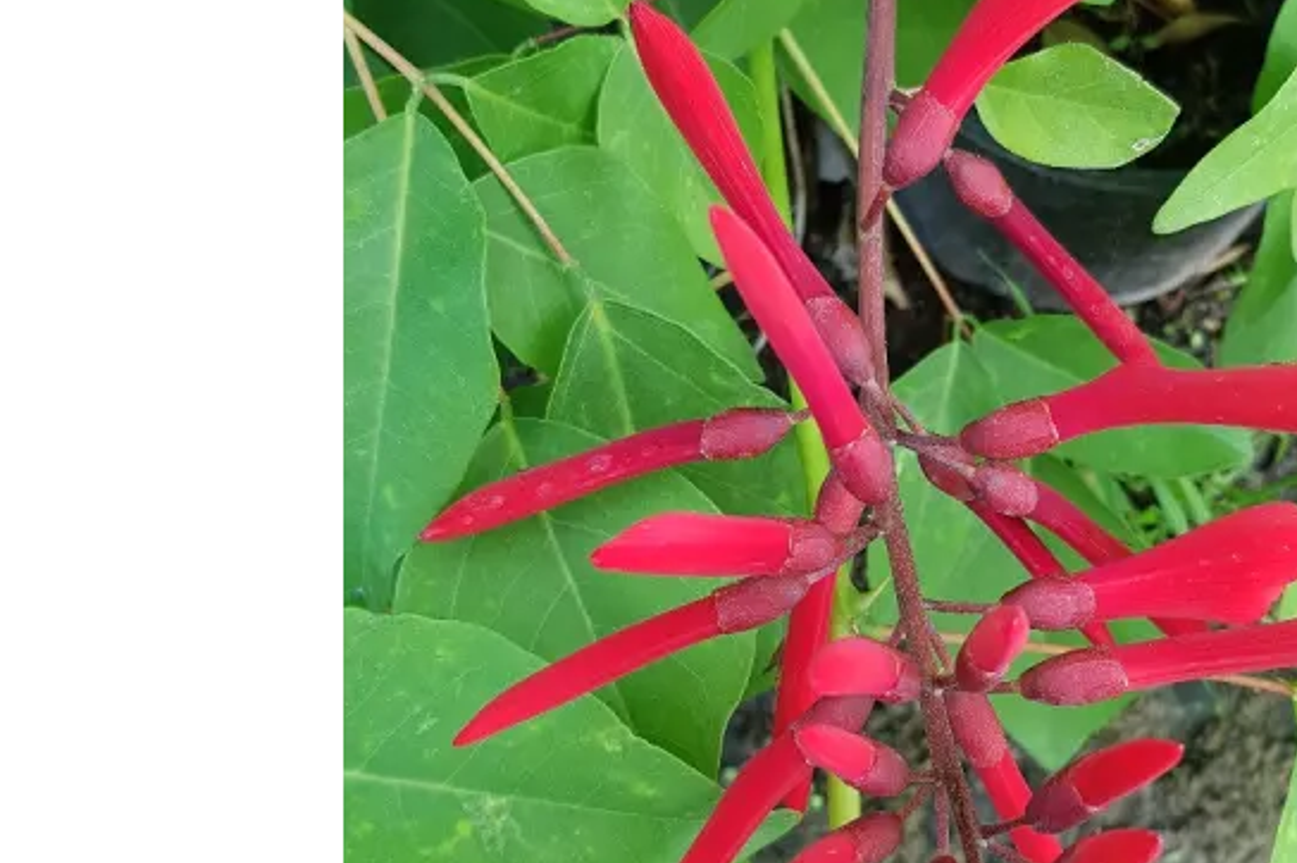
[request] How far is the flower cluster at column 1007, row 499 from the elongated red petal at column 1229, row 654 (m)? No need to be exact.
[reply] 0.04m
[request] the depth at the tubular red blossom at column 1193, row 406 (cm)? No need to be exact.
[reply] 37cm
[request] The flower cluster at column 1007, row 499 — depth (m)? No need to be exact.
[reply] 0.37m
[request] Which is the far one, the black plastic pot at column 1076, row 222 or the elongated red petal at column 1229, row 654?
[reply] the black plastic pot
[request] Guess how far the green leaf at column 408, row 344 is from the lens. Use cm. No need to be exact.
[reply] 41cm
